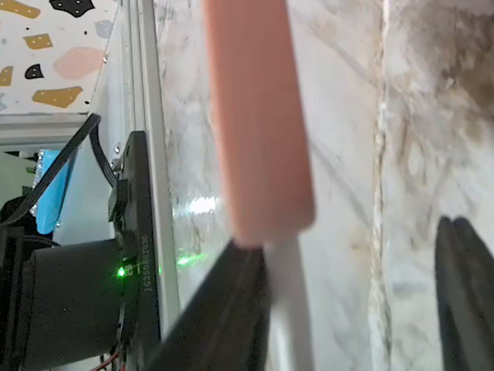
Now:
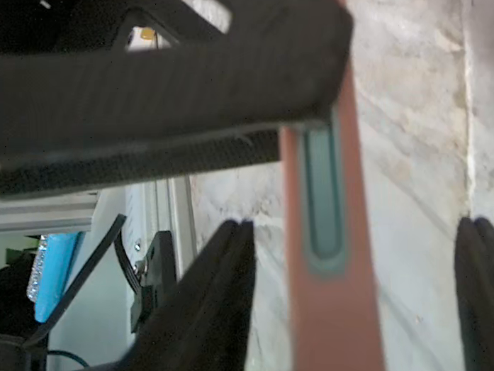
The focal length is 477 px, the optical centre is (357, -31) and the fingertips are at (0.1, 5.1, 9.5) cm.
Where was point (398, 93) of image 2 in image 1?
out of view
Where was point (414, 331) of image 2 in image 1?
[333, 169]
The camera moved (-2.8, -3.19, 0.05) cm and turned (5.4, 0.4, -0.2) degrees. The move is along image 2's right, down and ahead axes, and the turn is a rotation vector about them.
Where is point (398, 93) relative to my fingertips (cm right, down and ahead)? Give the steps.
Match in image 1: out of view, so can't triangulate
Depth ≈ 18.4 cm
Right of the camera ≈ 1.6 cm
Down from the camera ≈ 4.4 cm
Offset = (right, down, depth) - fingertips = (1.6, 4.4, 18.4) - (0.1, 5.1, 9.5) = (1.5, -0.7, 8.9) cm
Would closing now pinch that exact spot? no
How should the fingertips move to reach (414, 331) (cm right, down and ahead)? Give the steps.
Match in image 1: (333, 169)
Lens distortion: small, but non-square pixels can throw off triangulation
Depth ≈ 15.6 cm
Right of the camera ≈ 1.9 cm
Down from the camera ≈ 11.0 cm
Offset = (right, down, depth) - fingertips = (1.9, 11.0, 15.6) - (0.1, 5.1, 9.5) = (1.8, 5.9, 6.1) cm
Would closing now pinch that exact spot? no
